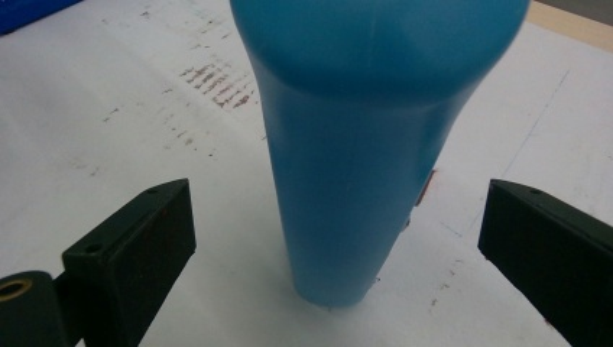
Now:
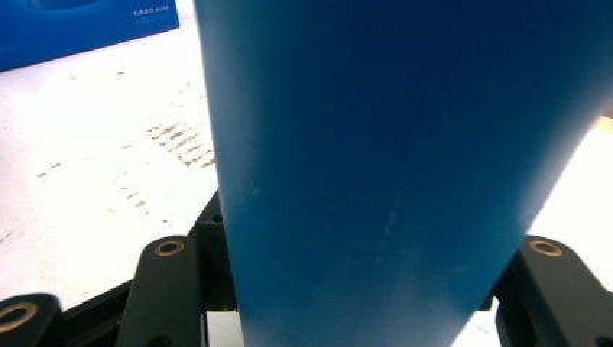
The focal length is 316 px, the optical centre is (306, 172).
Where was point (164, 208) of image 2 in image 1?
[208, 145]
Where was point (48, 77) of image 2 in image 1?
[82, 22]
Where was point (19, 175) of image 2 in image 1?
[89, 120]
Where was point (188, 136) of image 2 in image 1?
[218, 78]
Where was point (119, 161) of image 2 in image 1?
[164, 104]
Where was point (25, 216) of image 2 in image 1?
[104, 154]
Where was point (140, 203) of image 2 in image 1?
[189, 141]
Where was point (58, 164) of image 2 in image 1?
[116, 109]
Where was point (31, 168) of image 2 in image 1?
[95, 114]
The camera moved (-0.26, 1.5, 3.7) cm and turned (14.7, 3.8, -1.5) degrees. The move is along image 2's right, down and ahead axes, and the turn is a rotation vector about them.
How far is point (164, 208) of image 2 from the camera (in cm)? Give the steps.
In image 1: (208, 145)
Lens distortion: small
With the camera's turn undone = (208, 145) rotated by (-14.7, -3.8, 1.5) degrees = (183, 224)
Shift in x = 183 - 164 = 19 px
Pixels from centre = 183 - 306 = -123 px
Depth = (focal length · move right - pixels from centre · move ahead) / shift = (316 · (-0.26) - (-123) · 3.7) / 19 = (-82.16 - (-455.1)) / 19 = 372.94 / 19 = 19.6 cm
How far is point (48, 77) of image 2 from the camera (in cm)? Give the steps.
In image 1: (82, 22)
Lens distortion: small
With the camera's turn undone = (82, 22) rotated by (-14.7, -3.8, 1.5) degrees = (73, 102)
Shift in x = 73 - 48 = 25 px
Pixels from centre = 73 - 306 = -233 px
Depth = (focal length · move right - pixels from centre · move ahead) / shift = (316 · (-0.26) - (-233) · 3.7) / 25 = (-82.16 - (-862.1)) / 25 = 779.94 / 25 = 31.2 cm
